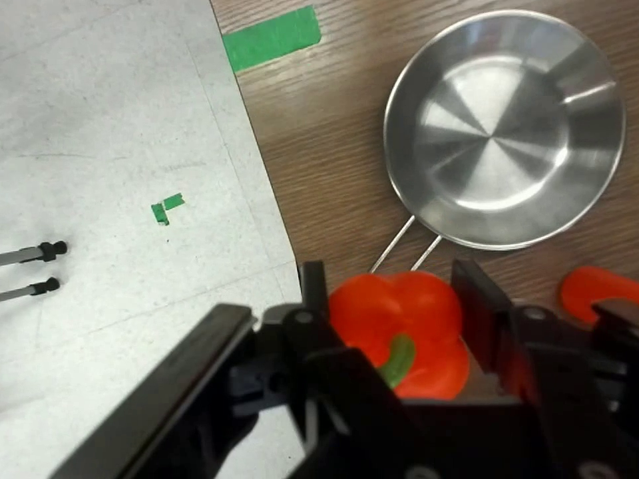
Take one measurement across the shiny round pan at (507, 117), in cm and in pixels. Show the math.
True size ≈ 13.8 cm
Edges: (389, 175), (616, 84)
Apparent size = sqrt((616 - 389)^2 + (175 - 84)^2) = 245 px
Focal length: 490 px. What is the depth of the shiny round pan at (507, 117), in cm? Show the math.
Depth = focal length * true size / apparent size = 490 * 13.8 / 245 = 27.6 cm
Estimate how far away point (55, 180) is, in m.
1.03
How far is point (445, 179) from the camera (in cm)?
31.3
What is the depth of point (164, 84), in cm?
98.6
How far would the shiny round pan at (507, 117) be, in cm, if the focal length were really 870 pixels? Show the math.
Depth = focal length * true size / apparent size = 870 * 13.8 / 245 = 49.0 cm
